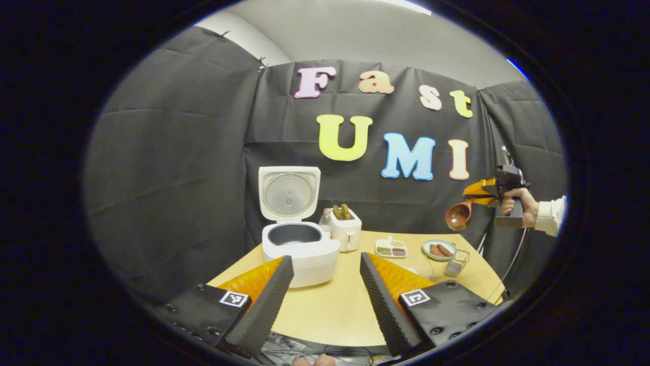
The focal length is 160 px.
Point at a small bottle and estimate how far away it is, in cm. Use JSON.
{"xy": [326, 220], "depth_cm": 72.4}
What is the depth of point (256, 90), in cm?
102.4
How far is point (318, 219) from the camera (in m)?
1.068
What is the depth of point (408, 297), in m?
0.060
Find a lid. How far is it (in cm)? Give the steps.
Position in the image: (290, 183)
Edge pixels: (259, 194), (318, 194)
Apparent size = 318 - 259 = 59 px
Physical size ~ 24.9 cm
Depth = focal length * physical size / apparent size = 160 * 24.9 / 59 = 67.5 cm
